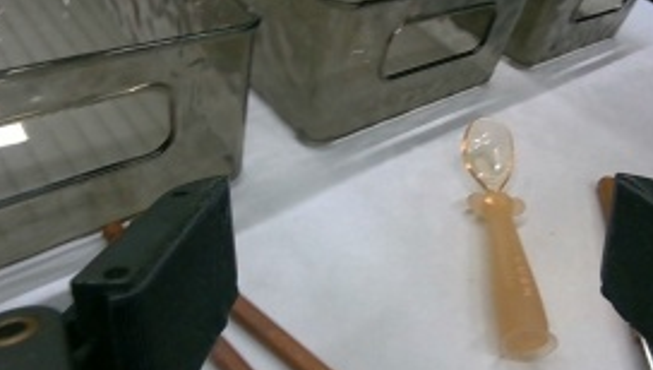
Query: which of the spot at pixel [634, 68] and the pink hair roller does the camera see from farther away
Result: I can't find the pink hair roller in this picture.
Query: What's the depth to the spoon?
Result: 0.218 metres.
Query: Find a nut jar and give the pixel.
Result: I can't see the nut jar here.
